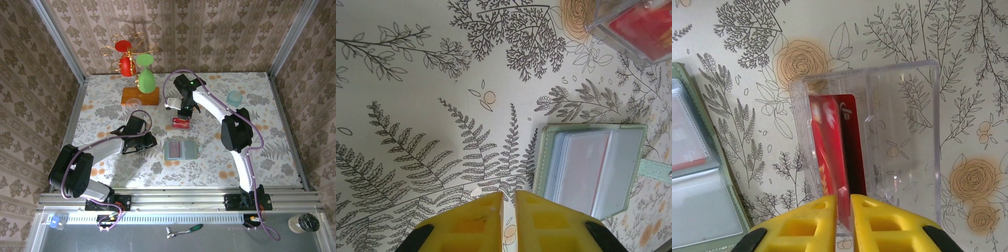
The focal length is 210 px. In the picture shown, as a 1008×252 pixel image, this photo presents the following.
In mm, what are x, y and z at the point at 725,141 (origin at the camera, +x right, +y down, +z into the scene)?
(-93, 12, 164)

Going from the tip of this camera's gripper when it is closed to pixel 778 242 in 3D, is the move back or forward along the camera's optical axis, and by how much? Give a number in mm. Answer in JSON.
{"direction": "back", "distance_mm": 36}

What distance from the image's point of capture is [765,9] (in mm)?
143

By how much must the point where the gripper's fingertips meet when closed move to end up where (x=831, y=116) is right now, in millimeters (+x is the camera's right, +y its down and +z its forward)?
(-7, -40, 14)

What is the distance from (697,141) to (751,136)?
3.7 cm

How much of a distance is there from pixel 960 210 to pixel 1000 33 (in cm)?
15.0

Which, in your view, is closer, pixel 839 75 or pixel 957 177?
pixel 839 75

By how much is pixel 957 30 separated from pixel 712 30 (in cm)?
17.9

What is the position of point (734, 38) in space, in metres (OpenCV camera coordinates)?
(-0.078, -0.063, 0.147)

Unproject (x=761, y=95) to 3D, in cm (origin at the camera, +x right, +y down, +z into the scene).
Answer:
(-6.1, -2.3, 15.7)

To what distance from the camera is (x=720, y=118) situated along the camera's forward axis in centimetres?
16.0

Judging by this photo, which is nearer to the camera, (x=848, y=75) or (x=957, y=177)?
(x=848, y=75)

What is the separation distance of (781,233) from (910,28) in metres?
0.152

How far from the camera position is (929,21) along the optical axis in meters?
0.148

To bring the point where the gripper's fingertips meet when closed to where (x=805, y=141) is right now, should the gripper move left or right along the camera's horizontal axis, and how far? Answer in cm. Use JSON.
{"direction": "left", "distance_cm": 3.0}

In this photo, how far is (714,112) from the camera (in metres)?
0.159

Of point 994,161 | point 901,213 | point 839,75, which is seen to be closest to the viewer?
point 901,213

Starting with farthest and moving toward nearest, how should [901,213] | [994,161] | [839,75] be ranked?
1. [994,161]
2. [839,75]
3. [901,213]

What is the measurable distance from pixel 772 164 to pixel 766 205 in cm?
4.0

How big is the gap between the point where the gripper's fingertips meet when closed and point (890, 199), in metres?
0.101

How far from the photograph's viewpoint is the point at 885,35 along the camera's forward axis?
0.149 metres

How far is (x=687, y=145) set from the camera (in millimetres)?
151

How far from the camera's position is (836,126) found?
105 millimetres

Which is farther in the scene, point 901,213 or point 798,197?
point 798,197

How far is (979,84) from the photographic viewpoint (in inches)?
6.27

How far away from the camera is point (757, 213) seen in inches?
7.09

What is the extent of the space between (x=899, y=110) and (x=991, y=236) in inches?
6.09
